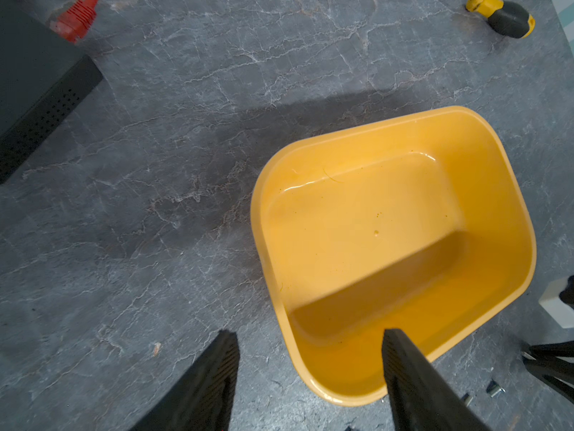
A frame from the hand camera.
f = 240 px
[request] Please report the distance between the lens and the storage box near (488, 179).
A) 45.5 cm B) 22.8 cm C) 91.1 cm
[reply] B)
[request] Compute the depth of the spot at pixel (37, 142) in camera coordinates.
A) 18.1 cm B) 30.6 cm C) 6.4 cm D) 10.7 cm
[reply] A)
[request] Which is the far one, the spot at pixel (289, 338) or the spot at pixel (310, 285)?
A) the spot at pixel (310, 285) B) the spot at pixel (289, 338)
[reply] A)
[request] Which is nearer to the camera, would you say: the spot at pixel (58, 21) or the spot at pixel (546, 264)?
A) the spot at pixel (546, 264) B) the spot at pixel (58, 21)
[reply] B)
[request] Work out which of the spot at pixel (183, 275) and the spot at pixel (526, 366) is closer to the camera.
A) the spot at pixel (183, 275) B) the spot at pixel (526, 366)
[reply] A)
[request] Kindly provide the distance between the storage box near (488, 179) and the spot at pixel (526, 366).
A) 14.0 cm B) 9.2 cm C) 21.4 cm
[reply] C)
[request] Estimate the true distance between the spot at pixel (289, 338) and the spot at pixel (183, 275).
A) 23.9 cm B) 37.2 cm C) 15.4 cm D) 9.9 cm
[reply] D)
